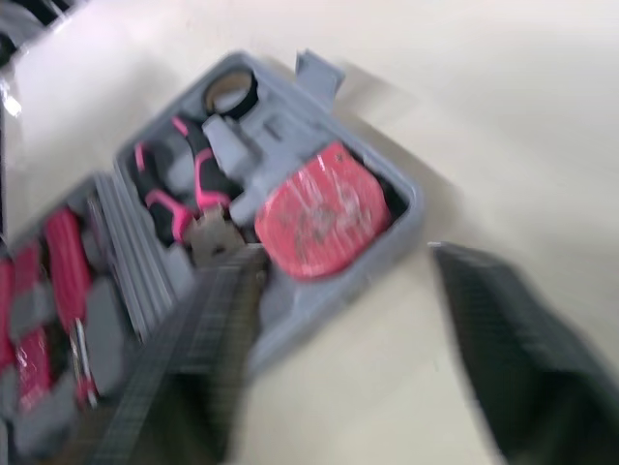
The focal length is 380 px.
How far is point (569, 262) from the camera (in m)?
0.13
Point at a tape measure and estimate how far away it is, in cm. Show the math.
Location: (315, 223)
Opposite edges: (277, 263), (369, 171)
Apparent size = √((369 − 277)² + (263 − 171)²) = 130 px
Real size ≈ 5.7 cm
Distance from the camera = focal length × real size ÷ apparent size = 380 × 5.7 ÷ 130 = 16.7 cm
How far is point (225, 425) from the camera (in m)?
0.07
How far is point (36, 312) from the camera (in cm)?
22.9
